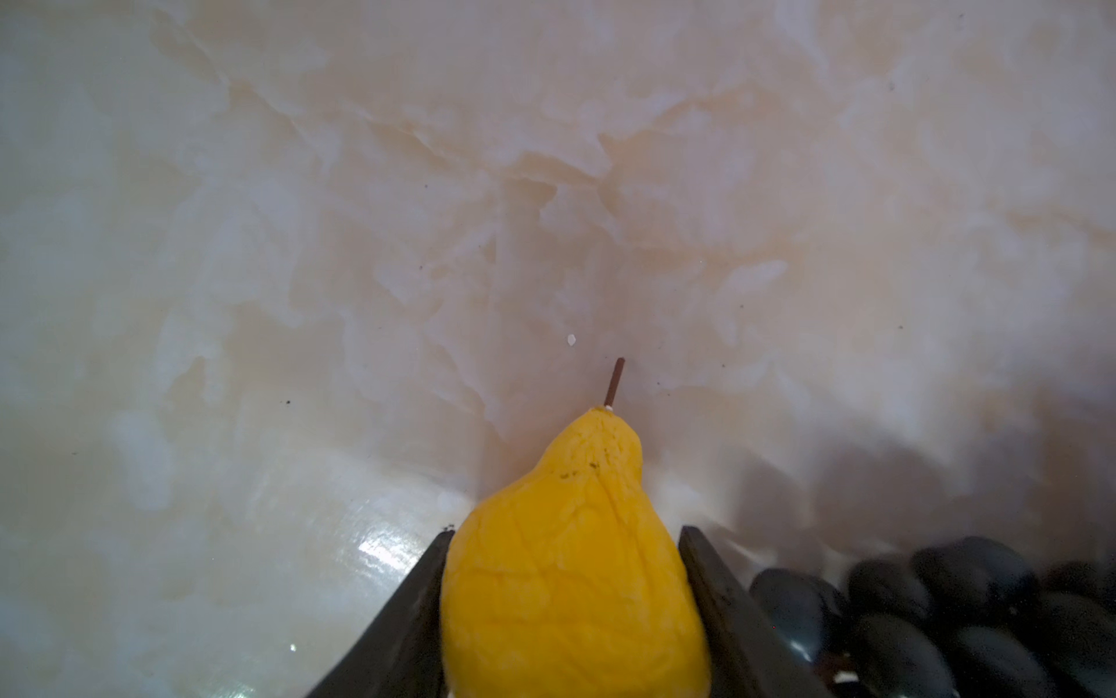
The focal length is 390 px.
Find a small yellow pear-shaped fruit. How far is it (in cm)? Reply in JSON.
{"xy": [567, 599], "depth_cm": 6.6}
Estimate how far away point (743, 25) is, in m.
0.100
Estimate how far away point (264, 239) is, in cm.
9.9
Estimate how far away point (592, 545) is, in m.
0.071
